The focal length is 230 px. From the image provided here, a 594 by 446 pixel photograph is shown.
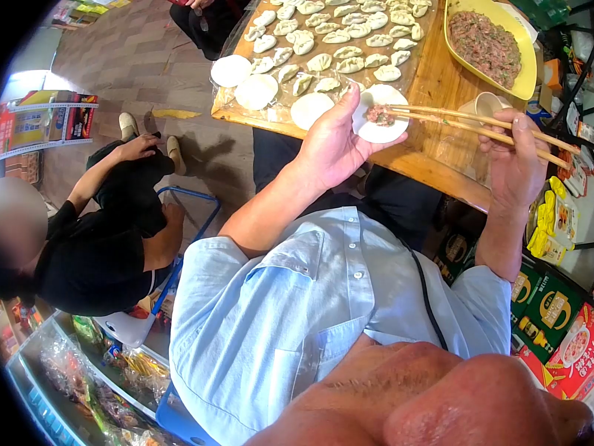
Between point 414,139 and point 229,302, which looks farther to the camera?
point 414,139

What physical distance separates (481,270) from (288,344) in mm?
346

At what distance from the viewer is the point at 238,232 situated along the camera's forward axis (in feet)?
1.142

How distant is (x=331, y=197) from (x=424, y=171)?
0.216 metres

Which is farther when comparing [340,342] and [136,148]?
[136,148]

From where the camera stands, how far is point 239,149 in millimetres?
1060

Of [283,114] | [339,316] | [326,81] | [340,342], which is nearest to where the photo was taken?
[340,342]

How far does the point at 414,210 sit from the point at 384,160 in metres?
0.174

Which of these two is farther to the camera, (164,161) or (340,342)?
(164,161)

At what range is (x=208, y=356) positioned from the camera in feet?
0.581

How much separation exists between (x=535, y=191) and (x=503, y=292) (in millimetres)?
203

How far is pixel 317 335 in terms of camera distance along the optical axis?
168mm

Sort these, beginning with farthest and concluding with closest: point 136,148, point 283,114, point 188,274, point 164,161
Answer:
point 164,161 > point 136,148 > point 283,114 > point 188,274

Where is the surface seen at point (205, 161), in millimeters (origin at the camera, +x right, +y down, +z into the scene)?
(-499, -330, 1133)

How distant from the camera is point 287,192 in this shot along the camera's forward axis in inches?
11.73

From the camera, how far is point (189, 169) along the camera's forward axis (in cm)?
115.9

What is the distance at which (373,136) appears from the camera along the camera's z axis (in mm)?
269

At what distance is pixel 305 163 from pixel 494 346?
1.092 feet

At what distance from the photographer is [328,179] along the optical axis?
10.79 inches

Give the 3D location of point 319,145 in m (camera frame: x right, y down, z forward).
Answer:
(0.024, -0.087, 0.246)

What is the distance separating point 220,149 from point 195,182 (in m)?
0.243

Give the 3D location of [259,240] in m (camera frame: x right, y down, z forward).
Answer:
(-0.058, 0.027, 0.349)

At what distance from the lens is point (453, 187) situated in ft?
1.237
